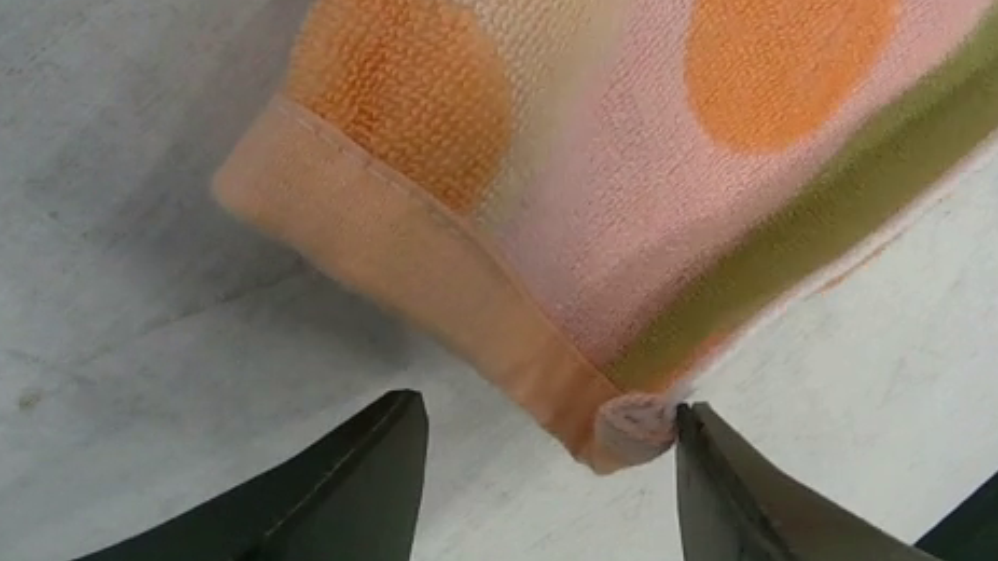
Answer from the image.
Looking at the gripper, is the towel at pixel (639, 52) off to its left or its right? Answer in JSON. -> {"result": "right"}
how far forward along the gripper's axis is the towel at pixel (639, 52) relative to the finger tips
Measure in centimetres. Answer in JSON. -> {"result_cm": 3.6}
